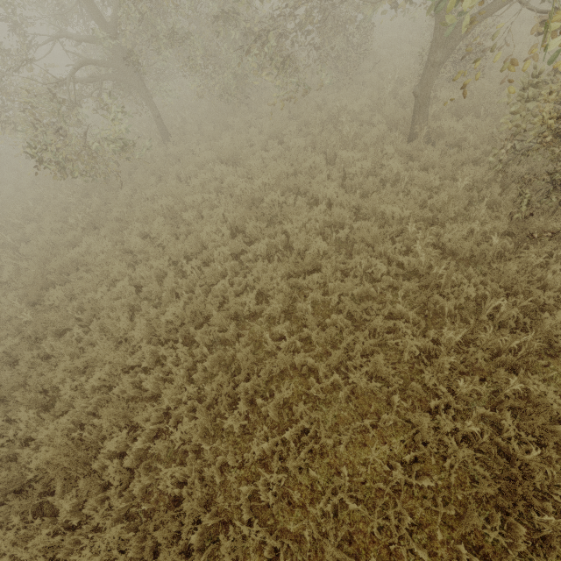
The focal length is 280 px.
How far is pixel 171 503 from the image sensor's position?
474 cm

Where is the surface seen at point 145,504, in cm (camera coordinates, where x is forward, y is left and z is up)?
(462, 223, -369)

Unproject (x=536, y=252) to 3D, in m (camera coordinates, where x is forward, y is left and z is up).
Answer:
(5.03, -4.58, 0.51)

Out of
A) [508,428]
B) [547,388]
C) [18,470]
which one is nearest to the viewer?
[508,428]

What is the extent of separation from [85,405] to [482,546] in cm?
707

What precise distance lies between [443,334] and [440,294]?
3.72 ft

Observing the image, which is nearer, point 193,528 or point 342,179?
point 193,528

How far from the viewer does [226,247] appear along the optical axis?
7.36 m

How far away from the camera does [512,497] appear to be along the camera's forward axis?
3.83 meters

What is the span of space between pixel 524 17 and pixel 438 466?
16079mm

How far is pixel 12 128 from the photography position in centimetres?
1064

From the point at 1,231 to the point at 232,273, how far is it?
1118 centimetres

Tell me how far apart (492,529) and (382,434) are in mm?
1627

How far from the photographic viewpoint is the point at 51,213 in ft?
34.4

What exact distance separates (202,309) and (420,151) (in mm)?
7168

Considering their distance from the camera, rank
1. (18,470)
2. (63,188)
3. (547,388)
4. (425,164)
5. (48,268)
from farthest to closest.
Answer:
(63,188)
(48,268)
(425,164)
(18,470)
(547,388)

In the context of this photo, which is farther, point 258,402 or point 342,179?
point 342,179

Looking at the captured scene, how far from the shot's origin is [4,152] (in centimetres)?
1580

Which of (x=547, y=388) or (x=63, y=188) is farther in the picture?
(x=63, y=188)

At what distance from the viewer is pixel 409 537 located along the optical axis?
146 inches

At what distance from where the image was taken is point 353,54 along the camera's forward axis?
34.3ft

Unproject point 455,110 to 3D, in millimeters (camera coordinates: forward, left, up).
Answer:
(8906, -5552, 5385)

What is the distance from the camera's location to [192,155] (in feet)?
35.7
